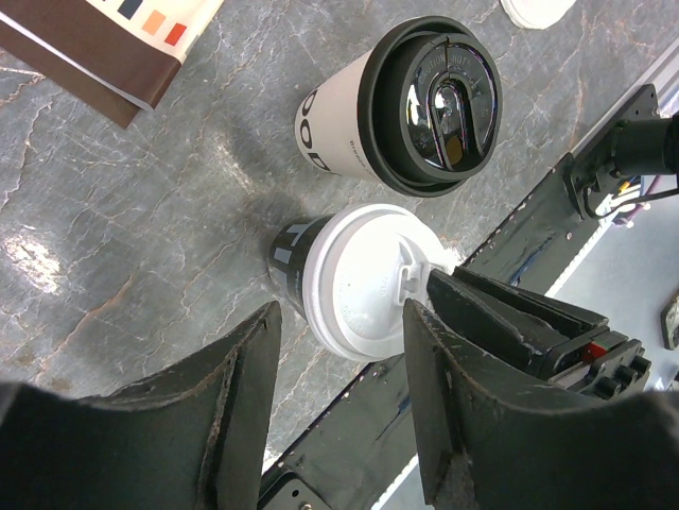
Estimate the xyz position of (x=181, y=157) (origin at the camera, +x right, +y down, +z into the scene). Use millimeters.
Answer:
(-103, -62, 261)

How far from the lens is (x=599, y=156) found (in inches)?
18.82

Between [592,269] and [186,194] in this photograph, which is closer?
[186,194]

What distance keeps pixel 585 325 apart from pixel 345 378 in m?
0.207

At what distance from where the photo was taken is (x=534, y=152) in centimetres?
43.5

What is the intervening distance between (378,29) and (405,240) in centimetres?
18.8

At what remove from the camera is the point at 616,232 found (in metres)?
0.542

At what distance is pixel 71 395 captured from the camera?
9.82 inches

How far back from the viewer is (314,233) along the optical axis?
23.5 cm

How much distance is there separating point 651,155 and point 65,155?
53.7cm

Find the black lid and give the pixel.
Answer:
(422, 112)

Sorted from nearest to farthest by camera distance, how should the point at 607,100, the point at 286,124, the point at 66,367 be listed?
the point at 66,367 → the point at 286,124 → the point at 607,100

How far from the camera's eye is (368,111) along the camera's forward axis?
7.60 inches

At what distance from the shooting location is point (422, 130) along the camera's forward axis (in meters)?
0.199

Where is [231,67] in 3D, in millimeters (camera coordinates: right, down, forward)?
(-74, -122, 267)

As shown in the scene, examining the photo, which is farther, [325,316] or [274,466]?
[274,466]

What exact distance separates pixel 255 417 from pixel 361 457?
30.3 centimetres

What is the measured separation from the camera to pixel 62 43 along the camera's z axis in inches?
8.65
